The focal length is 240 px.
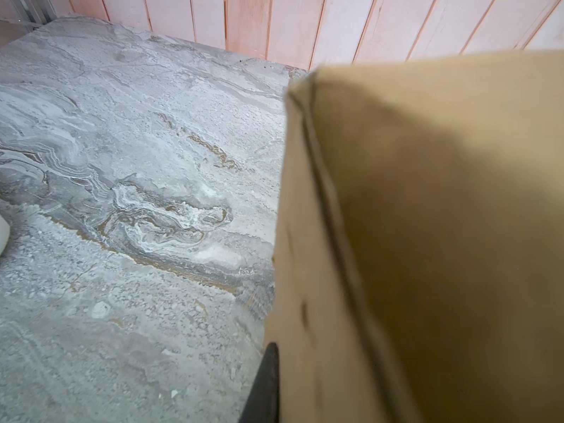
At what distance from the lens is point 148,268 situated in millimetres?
175

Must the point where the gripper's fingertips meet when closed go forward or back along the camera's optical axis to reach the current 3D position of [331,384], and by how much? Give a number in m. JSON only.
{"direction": "back", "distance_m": 0.041}

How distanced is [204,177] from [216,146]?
0.04 m

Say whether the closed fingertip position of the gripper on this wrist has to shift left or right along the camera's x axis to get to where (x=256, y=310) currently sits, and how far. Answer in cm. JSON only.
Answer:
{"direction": "left", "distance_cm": 1.9}

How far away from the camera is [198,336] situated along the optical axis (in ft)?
0.51

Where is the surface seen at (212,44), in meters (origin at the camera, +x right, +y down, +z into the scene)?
(-0.110, -0.249, 0.390)

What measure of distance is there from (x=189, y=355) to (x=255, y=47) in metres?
0.40

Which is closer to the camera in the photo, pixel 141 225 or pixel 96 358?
pixel 96 358

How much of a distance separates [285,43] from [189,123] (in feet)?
0.69

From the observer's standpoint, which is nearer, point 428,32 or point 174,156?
point 174,156

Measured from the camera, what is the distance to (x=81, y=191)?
0.668 ft

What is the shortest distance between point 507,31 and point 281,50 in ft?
1.03

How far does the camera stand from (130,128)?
0.836 feet

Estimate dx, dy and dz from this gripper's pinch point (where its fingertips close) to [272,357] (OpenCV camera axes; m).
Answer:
(-0.004, -0.006, -0.012)

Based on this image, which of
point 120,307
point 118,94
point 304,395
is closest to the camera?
point 304,395

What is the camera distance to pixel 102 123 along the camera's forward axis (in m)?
0.25

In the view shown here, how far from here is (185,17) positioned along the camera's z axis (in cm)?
36.9

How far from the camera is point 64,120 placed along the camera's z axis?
24.7 centimetres

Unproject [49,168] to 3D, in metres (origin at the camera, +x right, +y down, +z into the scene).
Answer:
(-0.202, -0.035, 0.213)

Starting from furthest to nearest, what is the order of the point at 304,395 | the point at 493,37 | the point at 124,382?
1. the point at 493,37
2. the point at 124,382
3. the point at 304,395

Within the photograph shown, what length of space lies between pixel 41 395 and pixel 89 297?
0.05m

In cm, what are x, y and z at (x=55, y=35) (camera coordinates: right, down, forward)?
(-30.7, -22.4, 33.5)

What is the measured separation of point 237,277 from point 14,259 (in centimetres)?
15.2

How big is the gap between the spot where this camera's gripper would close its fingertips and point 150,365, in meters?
0.10

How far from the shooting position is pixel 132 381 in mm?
137

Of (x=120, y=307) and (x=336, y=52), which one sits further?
(x=336, y=52)

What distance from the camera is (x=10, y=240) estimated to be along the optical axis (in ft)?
0.57
